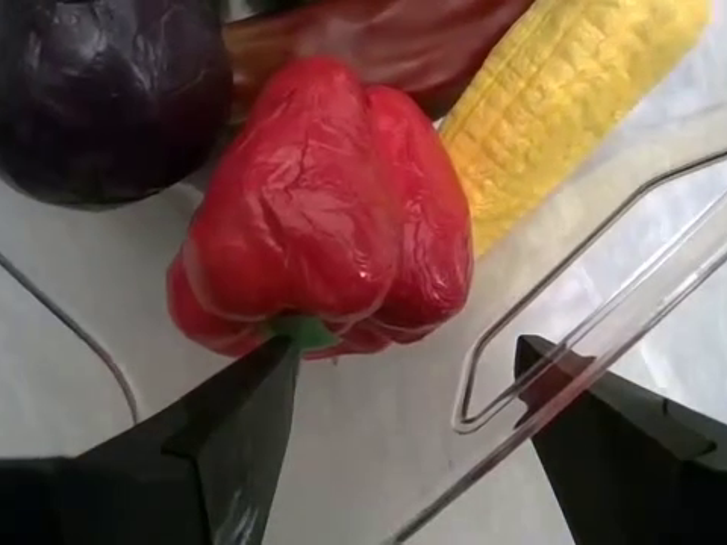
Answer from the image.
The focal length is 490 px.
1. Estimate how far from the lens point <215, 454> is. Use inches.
It's 2.5 in away.
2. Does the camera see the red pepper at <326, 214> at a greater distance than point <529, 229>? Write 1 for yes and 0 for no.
0
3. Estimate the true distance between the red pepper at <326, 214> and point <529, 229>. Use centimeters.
It comes to 11.2 cm.
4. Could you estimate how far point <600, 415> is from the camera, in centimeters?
Somewhere near 7.3 cm.
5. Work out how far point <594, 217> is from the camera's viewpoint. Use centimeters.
Close to 18.3 cm.
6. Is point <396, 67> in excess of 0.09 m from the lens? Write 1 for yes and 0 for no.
1
